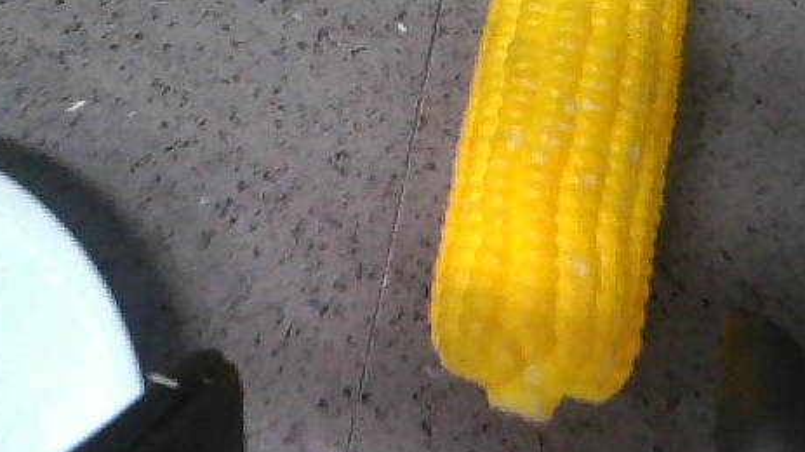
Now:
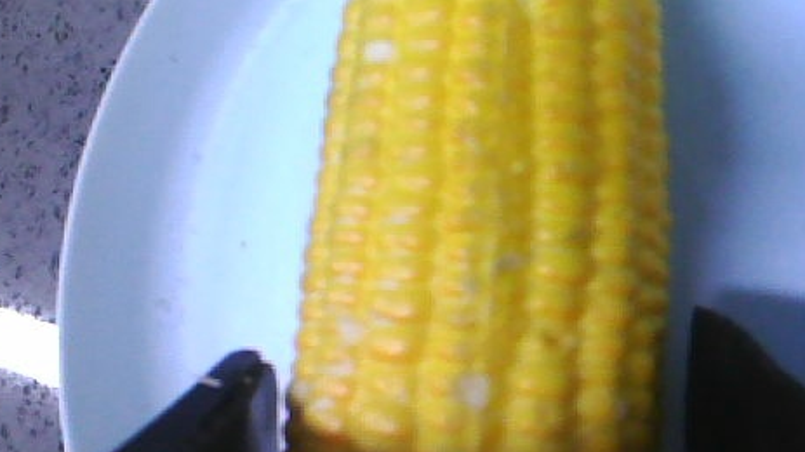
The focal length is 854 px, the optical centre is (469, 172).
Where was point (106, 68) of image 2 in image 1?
out of view
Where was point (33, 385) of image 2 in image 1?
out of view
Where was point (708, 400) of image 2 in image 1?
on the gripper
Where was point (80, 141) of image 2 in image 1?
out of view
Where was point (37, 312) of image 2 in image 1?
out of view
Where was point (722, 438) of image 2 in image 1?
on the gripper
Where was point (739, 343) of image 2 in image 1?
on the gripper
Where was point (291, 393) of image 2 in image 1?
moved
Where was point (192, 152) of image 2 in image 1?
out of view
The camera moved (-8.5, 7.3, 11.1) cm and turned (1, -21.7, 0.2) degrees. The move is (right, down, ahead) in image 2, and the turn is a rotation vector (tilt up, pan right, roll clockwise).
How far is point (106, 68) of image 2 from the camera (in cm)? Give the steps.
Same point in image 1: out of view, so can't triangulate
Estimated depth ≈ 20.7 cm
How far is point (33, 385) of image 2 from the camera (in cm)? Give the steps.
Same point in image 1: out of view, so can't triangulate
Estimated depth ≈ 19.3 cm
